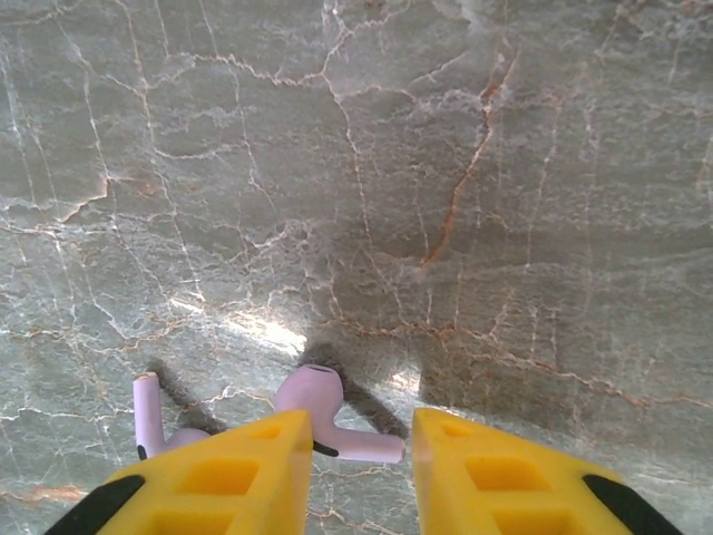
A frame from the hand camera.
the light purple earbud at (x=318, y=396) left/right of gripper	left
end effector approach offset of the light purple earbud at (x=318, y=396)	0.7 cm
